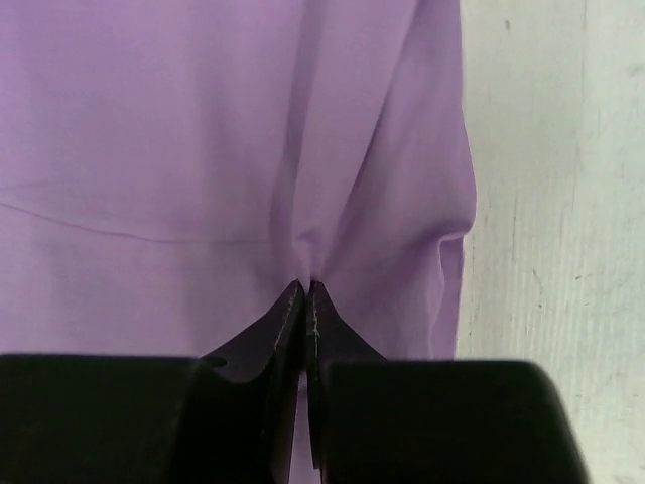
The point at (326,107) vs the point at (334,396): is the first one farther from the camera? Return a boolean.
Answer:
true
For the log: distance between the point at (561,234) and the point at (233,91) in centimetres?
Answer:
14.0 cm
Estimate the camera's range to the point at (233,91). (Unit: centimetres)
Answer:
15.1 cm
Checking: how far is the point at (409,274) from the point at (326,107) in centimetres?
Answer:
7.2 cm
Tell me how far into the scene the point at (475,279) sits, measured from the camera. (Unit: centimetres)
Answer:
15.7 cm
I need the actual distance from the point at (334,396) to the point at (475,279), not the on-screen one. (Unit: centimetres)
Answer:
13.8 cm
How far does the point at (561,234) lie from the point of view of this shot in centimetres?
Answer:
15.4 cm
